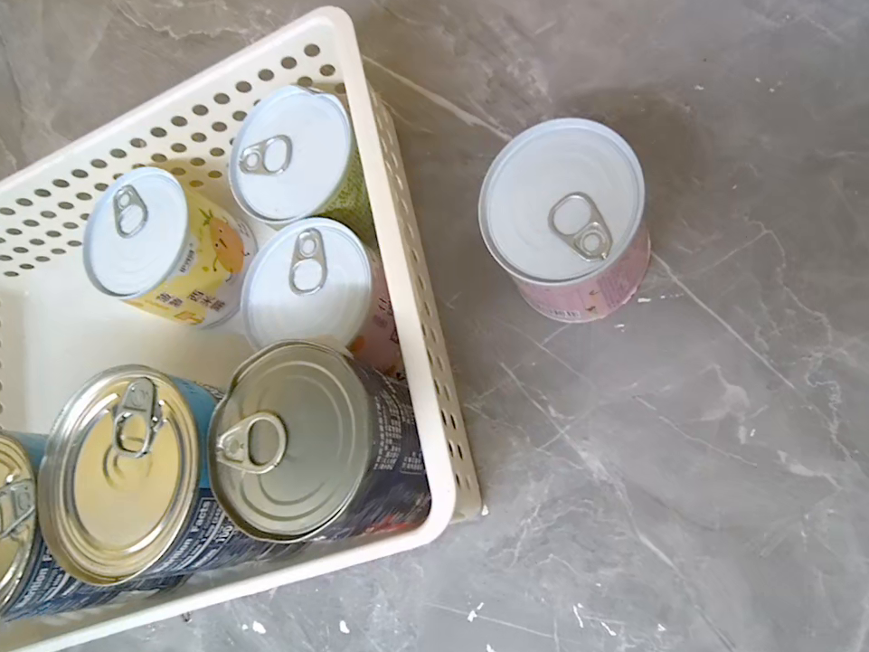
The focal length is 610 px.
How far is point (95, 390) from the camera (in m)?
0.27
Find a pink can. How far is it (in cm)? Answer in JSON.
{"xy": [561, 193], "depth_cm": 27.7}
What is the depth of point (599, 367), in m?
0.31
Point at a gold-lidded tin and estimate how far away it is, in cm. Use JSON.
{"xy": [133, 517], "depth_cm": 25.3}
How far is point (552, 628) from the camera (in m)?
0.30
